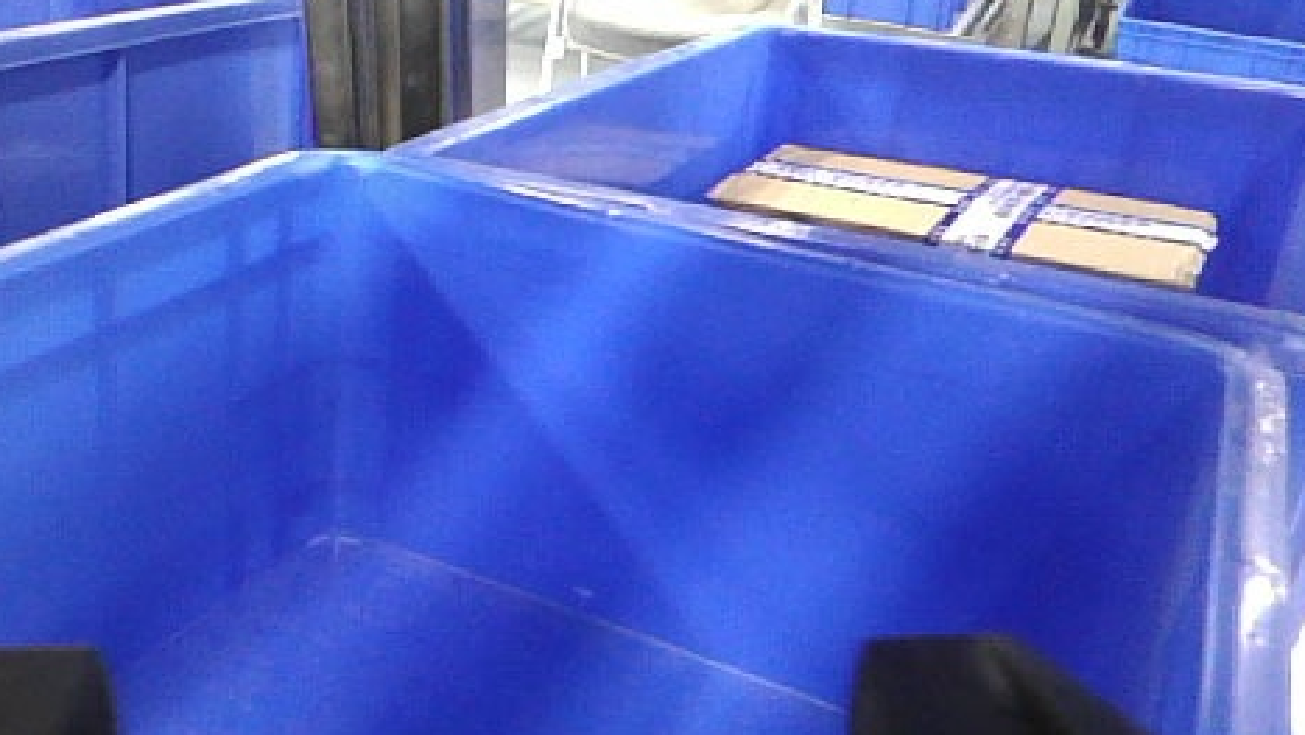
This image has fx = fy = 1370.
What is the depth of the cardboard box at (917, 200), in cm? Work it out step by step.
True size ≈ 24.6 cm
Edges: (743, 170), (1208, 252)
Size in pixels = √((1208 - 743)² + (252 - 170)²) = 472 px
Distance from the camera = focal length × true size / size in pixels = 1370 × 24.6 / 472 = 71.4 cm
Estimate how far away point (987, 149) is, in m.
0.819
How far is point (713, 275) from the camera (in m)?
0.446
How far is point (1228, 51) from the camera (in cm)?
259.1
